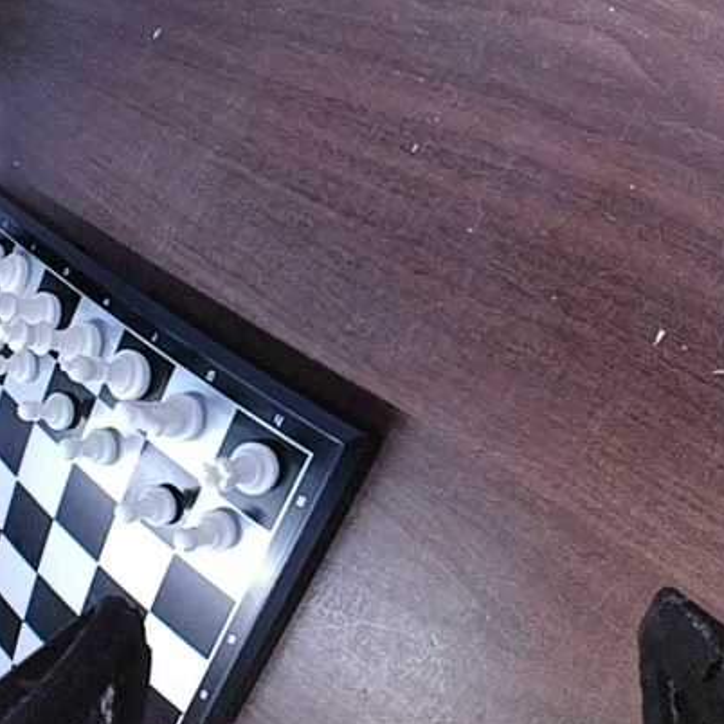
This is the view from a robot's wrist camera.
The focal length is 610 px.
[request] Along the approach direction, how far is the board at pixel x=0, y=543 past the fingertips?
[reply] 115 mm in the pointing direction.
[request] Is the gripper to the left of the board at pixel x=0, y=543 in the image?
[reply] No
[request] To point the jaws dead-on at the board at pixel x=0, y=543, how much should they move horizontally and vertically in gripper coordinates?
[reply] Go 188 mm to the left and 116 mm down.
